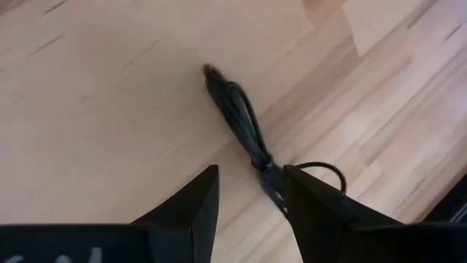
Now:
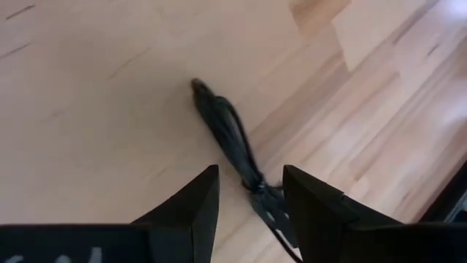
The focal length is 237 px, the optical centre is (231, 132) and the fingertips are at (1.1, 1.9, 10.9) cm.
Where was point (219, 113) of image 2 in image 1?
[230, 98]
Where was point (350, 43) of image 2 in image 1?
[361, 28]
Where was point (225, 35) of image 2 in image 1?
[236, 22]
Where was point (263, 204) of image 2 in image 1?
[272, 183]
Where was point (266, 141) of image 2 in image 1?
[276, 123]
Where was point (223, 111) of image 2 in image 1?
[234, 96]
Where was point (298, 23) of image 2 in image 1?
[307, 8]
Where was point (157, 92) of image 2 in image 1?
[172, 77]
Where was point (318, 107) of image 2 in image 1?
[329, 91]
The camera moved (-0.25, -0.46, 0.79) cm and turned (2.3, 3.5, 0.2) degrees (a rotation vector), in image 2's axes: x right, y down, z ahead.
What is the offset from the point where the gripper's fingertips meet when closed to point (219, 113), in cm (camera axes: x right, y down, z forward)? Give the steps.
In image 1: (230, 98)
Lens distortion: small
With the camera's turn undone = (230, 98) rotated by (-2.3, -3.5, -0.2) degrees = (215, 108)
Shift in y = 108 − 113 = -5 px, too small to triangulate
Estimated depth ≈ 12.6 cm
Right of the camera = (x − centre x) × depth / focal length = (219 − 231) × 12.6 / 237 = -0.6 cm
Down from the camera = (y − centre y) × depth / focal length = (113 − 132) × 12.6 / 237 = -1.0 cm
Offset = (right, down, depth) − fingertips = (-0.6, -1.0, 12.6) − (1.1, 1.9, 10.9) = (-1.7, -2.9, 1.7) cm
If I closed now, would that point be between the fingertips? no
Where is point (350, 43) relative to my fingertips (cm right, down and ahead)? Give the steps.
In image 1: (361, 28)
Lens distortion: small
With the camera's turn undone = (361, 28) rotated by (-2.3, -3.5, -0.2) degrees = (341, 42)
Shift in x = 341 − 350 = -9 px, too small to triangulate
Estimated depth ≈ 16.7 cm
Right of the camera ≈ 8.5 cm
Down from the camera ≈ -6.4 cm
Offset = (right, down, depth) − fingertips = (8.5, -6.4, 16.7) − (1.1, 1.9, 10.9) = (7.4, -8.3, 5.8) cm
If I closed now, would that point be between the fingertips? no
